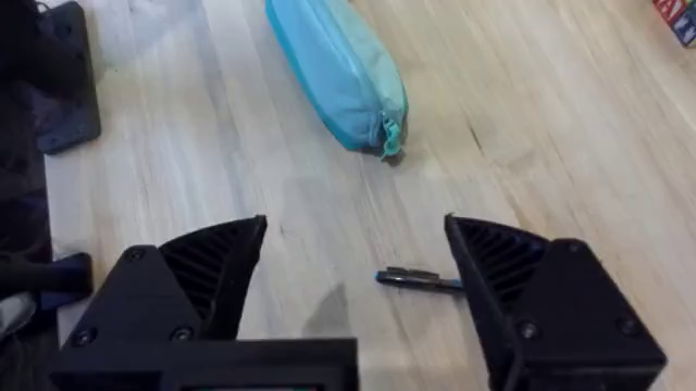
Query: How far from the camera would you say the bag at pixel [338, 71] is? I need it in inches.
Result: Roughly 13.6 in.
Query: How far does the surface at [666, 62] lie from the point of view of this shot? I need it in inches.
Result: Roughly 15.5 in.
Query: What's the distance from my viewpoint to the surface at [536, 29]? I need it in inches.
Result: Approximately 16.6 in.
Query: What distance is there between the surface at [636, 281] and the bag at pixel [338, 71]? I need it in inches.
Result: I get 12.3 in.
